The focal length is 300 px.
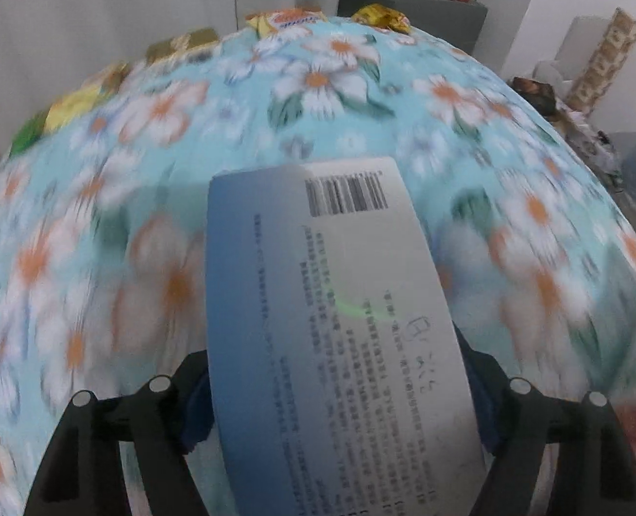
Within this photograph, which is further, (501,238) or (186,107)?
(186,107)

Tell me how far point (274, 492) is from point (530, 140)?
25.8 cm

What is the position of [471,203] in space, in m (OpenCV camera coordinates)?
(0.081, -0.029, 0.142)

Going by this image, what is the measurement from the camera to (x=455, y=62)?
0.220 m

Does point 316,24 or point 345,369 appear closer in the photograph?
point 345,369

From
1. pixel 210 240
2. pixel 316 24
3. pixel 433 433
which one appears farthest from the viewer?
pixel 316 24

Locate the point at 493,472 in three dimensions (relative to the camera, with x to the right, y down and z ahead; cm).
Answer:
(3.6, 4.6, 4.3)

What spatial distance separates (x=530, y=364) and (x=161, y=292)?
0.165 meters

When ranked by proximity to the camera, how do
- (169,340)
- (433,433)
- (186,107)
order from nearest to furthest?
(433,433)
(169,340)
(186,107)

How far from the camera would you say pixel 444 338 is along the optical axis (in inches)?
2.95

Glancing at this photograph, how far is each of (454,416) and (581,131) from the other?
1541 mm

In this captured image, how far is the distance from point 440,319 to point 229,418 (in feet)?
0.205

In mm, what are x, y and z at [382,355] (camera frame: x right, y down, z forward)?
(17, 25, 74)

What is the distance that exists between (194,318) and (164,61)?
223 millimetres

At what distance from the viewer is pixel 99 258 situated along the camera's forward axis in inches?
4.78

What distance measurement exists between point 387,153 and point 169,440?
161 millimetres

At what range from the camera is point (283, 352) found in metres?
0.074

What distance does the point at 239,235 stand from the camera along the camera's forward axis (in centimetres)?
8.7

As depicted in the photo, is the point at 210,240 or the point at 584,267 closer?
the point at 210,240

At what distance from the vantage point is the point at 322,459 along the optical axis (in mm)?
62

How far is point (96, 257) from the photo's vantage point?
0.122 meters

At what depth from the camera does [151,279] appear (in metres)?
0.119

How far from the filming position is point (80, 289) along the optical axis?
11.4 centimetres
